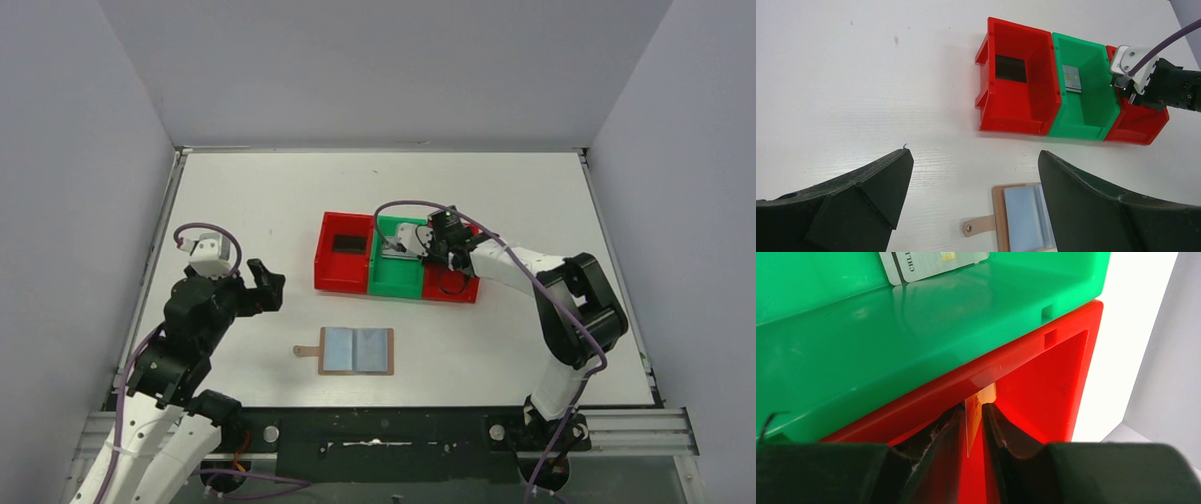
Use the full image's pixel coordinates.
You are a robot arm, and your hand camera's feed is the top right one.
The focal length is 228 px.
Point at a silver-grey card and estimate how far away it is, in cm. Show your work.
Position in the image: (1071, 78)
Edges: (1070, 65), (1074, 92)
Size in the image = sqrt((1074 - 1070)^2 + (92 - 65)^2) = 27 px
Real size: about 5.9 cm
Depth = focal length * real size / size in the image = 228 * 5.9 / 27 = 49.8 cm
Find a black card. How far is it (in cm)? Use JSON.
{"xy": [1010, 68], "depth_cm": 43.6}
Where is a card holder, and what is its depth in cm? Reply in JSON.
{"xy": [1021, 215], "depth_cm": 35.1}
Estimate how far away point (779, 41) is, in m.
0.33
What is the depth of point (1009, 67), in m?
0.44
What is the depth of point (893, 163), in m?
0.12
